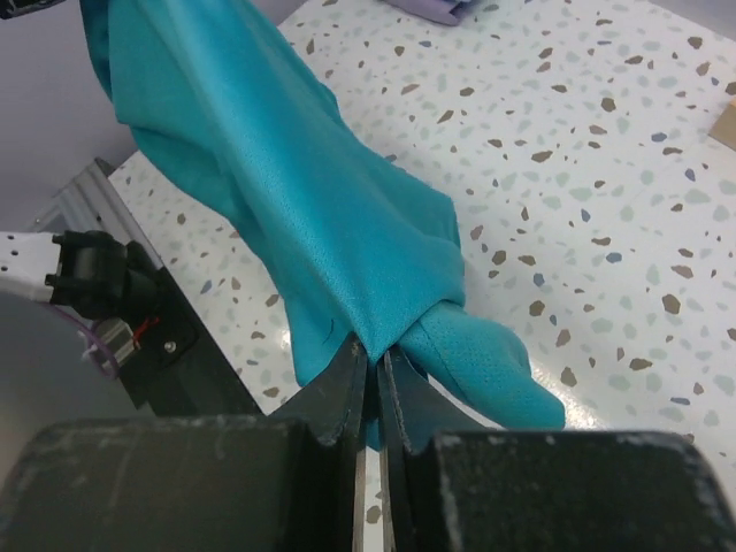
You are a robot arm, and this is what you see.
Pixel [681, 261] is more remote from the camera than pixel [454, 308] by 31.5 cm.
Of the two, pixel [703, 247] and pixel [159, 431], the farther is pixel [703, 247].
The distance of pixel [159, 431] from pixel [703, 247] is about 55.5 cm.
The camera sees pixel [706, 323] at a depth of 43.7 cm.
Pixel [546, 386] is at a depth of 45.7 cm.
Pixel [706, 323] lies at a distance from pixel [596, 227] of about 14.2 cm.
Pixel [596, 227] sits 49.5 cm from the camera.
